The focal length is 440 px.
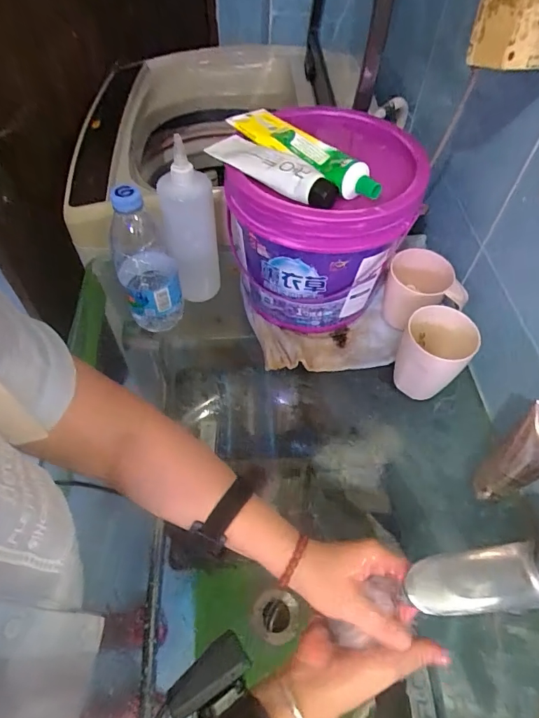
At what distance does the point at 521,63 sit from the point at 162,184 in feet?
1.206

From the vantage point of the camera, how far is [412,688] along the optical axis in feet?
2.186

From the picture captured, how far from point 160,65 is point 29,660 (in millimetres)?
1196

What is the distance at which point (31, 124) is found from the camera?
0.850 meters

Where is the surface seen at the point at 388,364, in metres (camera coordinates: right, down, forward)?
(0.156, 0.007, 0.573)

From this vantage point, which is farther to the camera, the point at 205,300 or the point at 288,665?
the point at 205,300

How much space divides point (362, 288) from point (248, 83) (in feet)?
2.551

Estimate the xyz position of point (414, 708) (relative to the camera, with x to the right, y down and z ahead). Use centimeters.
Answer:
(21.7, 52.6, 65.6)

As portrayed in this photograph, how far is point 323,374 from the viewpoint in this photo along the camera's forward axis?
1.862 feet

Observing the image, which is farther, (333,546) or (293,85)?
(293,85)

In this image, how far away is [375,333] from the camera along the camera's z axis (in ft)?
1.977

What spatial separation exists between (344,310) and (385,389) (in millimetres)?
116

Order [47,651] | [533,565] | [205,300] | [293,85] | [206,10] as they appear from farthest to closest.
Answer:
1. [206,10]
2. [293,85]
3. [205,300]
4. [533,565]
5. [47,651]

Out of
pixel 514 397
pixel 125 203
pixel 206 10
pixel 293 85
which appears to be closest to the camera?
pixel 125 203

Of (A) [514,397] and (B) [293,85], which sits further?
(B) [293,85]

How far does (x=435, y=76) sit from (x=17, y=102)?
0.757m

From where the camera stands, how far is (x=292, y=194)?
1.462 ft

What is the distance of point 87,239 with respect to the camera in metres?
0.724

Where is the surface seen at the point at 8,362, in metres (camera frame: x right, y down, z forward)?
(-0.165, 0.002, 0.275)

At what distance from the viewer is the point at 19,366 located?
285 mm

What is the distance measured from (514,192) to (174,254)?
1.339 ft

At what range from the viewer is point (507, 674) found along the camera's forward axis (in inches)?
15.57

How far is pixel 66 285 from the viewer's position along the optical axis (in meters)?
0.974
